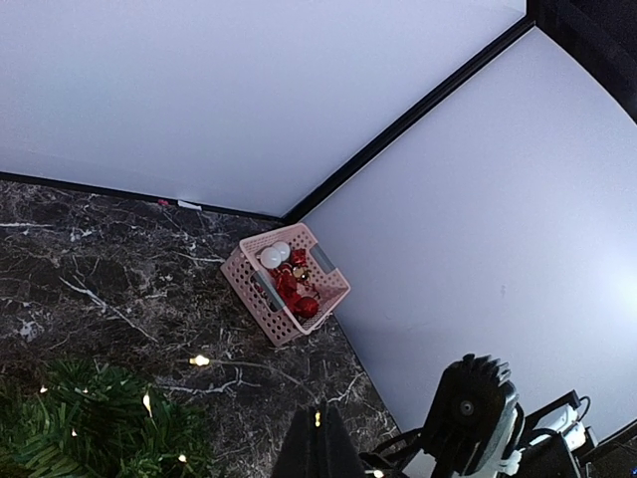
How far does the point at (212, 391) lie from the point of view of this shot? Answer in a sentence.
The point at (212, 391) has a depth from the camera of 46.7 cm.
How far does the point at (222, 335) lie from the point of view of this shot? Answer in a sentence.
The point at (222, 335) has a depth from the camera of 55.6 cm.
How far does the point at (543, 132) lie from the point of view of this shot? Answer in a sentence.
The point at (543, 132) has a depth from the camera of 67.6 cm.
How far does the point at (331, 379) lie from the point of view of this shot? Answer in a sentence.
The point at (331, 379) has a depth from the camera of 69.9 cm.
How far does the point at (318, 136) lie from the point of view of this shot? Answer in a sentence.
The point at (318, 136) has a depth from the camera of 77.9 cm.
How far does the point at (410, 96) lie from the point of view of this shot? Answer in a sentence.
The point at (410, 96) has a depth from the camera of 80.7 cm.
